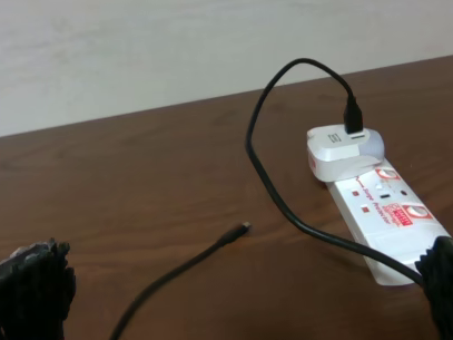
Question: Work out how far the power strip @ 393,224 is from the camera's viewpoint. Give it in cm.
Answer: 28.1

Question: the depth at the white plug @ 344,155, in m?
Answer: 0.330

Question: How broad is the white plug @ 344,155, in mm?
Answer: 70

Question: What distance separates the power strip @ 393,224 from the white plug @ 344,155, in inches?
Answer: 3.0

